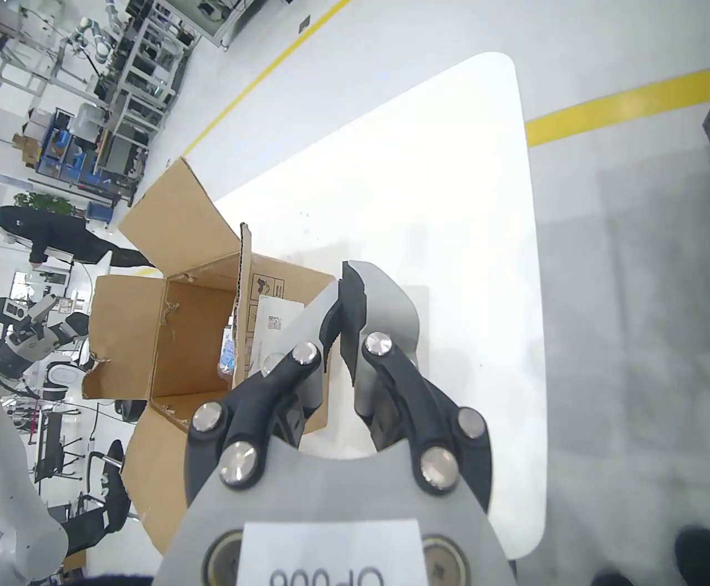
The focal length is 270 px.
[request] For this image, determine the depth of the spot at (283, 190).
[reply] About 0.576 metres
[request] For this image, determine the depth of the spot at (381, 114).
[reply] About 0.426 metres
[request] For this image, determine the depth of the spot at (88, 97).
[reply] About 3.891 metres
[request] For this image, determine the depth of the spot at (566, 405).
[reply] About 0.663 metres
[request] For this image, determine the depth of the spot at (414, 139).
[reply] About 0.381 metres
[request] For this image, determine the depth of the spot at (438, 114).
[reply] About 0.362 metres
